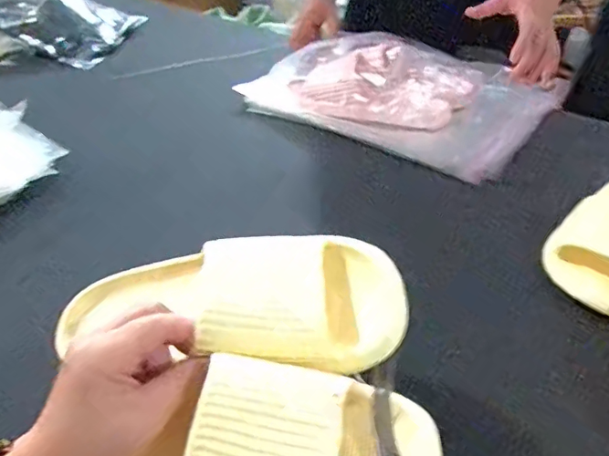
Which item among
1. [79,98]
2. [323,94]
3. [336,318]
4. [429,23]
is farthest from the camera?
[429,23]

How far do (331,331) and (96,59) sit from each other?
32.34 inches

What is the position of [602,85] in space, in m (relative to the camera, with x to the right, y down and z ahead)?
(0.691, -0.332, 1.233)

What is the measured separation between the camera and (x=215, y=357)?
0.302 meters

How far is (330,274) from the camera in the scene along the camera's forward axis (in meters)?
0.357

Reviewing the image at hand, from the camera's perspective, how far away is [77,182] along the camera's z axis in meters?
0.686

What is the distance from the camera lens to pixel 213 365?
11.60 inches

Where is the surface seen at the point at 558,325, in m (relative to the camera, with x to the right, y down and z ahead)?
(0.255, 0.098, 0.533)

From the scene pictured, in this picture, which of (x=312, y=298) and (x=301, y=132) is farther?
(x=301, y=132)

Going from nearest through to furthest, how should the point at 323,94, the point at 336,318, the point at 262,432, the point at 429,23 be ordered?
1. the point at 262,432
2. the point at 336,318
3. the point at 323,94
4. the point at 429,23

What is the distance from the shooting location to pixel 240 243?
1.226ft

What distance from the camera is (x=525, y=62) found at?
0.692m

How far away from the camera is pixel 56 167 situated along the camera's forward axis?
65.1 cm

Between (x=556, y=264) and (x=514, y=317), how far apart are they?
7.1 cm

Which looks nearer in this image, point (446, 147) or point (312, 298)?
point (312, 298)

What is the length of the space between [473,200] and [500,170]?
0.205 ft

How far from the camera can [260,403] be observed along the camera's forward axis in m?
0.287

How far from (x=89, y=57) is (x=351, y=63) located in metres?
0.480

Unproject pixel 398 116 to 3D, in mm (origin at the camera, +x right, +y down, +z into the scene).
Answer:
(125, -149, 708)

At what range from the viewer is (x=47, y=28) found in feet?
3.273

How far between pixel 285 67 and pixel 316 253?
1.880ft

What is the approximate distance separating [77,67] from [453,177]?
0.696m
